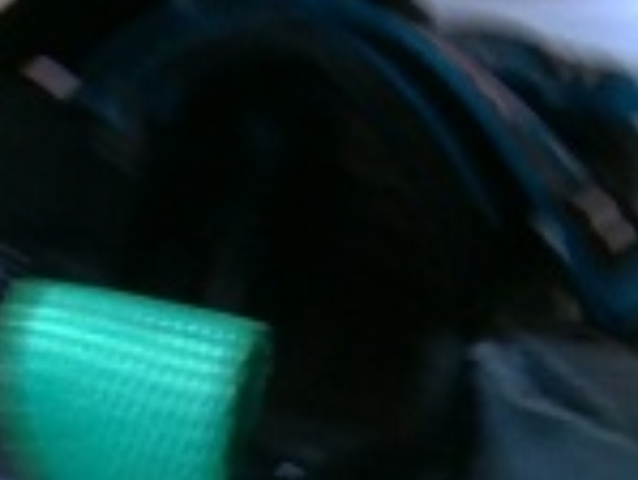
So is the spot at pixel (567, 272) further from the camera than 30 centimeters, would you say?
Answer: No.
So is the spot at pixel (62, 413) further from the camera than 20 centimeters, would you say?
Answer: No.
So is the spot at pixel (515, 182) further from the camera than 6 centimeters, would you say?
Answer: Yes.
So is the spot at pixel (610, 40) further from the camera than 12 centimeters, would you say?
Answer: Yes.
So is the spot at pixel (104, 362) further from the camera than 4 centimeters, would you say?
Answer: Yes.
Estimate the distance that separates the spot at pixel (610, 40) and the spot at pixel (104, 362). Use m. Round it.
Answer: 0.23 meters.
